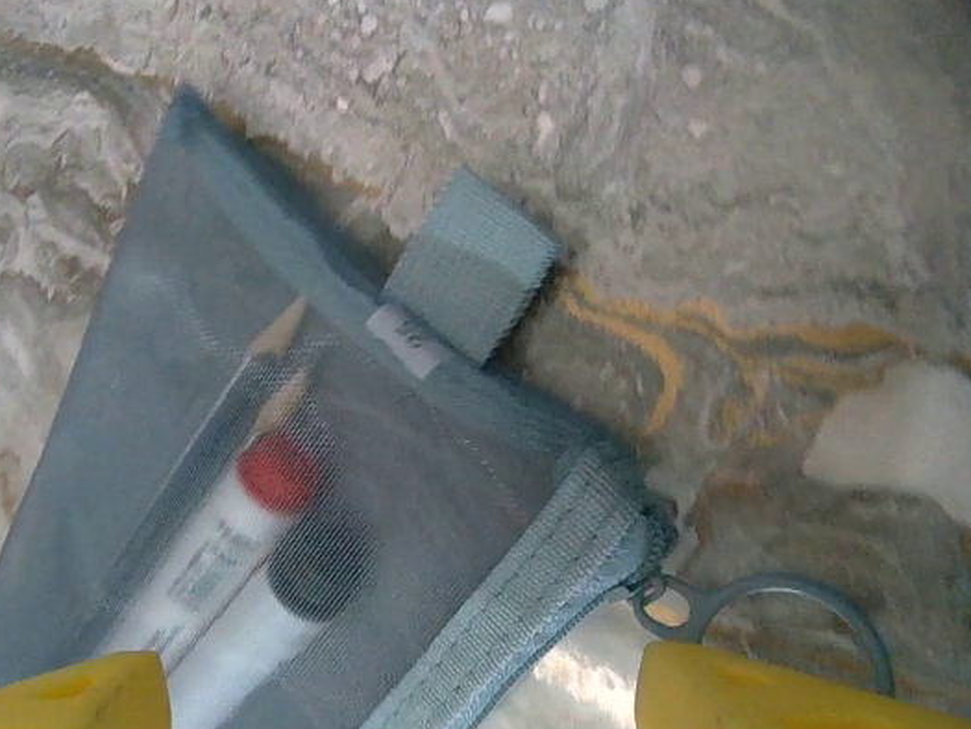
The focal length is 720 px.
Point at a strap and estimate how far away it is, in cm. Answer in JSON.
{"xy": [468, 276], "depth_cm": 11.6}
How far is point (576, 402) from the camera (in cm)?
10.9
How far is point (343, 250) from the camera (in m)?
0.128
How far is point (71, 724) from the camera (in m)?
0.071
